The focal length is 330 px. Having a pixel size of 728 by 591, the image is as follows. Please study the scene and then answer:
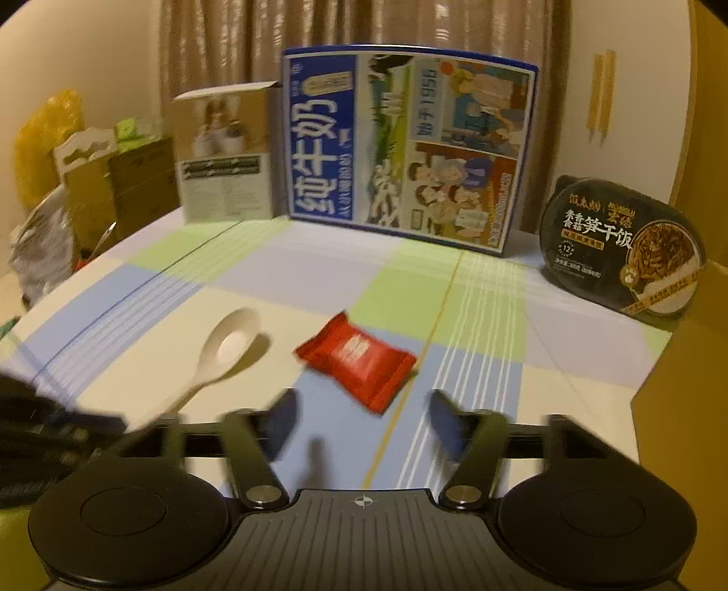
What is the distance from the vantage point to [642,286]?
10.34 inches

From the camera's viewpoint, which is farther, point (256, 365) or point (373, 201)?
point (373, 201)

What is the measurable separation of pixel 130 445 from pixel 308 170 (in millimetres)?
368

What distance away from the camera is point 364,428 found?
18.8 centimetres

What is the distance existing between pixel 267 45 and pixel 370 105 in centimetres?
114.7

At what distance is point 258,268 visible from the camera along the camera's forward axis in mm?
327

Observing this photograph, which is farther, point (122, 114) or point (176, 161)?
point (122, 114)

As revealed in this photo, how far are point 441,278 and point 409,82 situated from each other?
20.2cm

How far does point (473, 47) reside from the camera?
2.805ft

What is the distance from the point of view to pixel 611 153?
1.724 ft

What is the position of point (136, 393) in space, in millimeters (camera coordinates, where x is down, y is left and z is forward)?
(55, 156, 195)

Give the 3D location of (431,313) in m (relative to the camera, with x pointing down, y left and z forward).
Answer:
(0.000, -0.057, 0.277)

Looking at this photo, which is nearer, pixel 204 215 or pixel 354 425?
pixel 354 425

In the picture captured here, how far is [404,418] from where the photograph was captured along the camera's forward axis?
19.5 cm

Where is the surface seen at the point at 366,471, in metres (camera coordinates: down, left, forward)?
(0.083, -0.002, 0.167)

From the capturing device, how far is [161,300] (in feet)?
0.92

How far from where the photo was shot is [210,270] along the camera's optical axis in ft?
1.06

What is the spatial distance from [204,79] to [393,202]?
1.44 meters

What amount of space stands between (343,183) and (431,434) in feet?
0.96

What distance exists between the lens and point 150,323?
9.98 inches

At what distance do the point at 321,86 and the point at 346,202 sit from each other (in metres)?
0.14

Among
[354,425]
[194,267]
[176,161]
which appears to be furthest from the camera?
[176,161]

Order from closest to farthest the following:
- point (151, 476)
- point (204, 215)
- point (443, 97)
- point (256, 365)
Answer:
point (151, 476) → point (256, 365) → point (443, 97) → point (204, 215)
